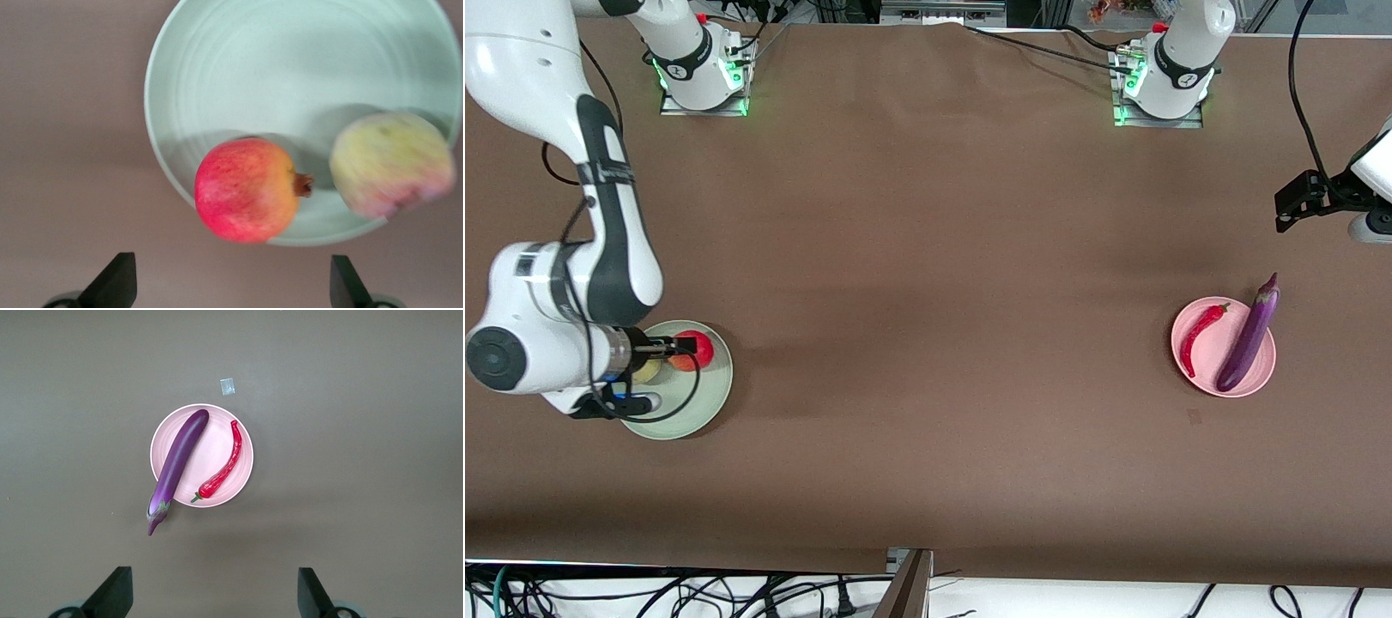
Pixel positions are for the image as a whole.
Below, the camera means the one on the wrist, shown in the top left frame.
Euclidean distance to the mint green plate located at <303, 37> from fingertips: 15.7 cm
closest to end effector among the peach located at <393, 165> and the red apple-like fruit located at <245, 200>: the red apple-like fruit
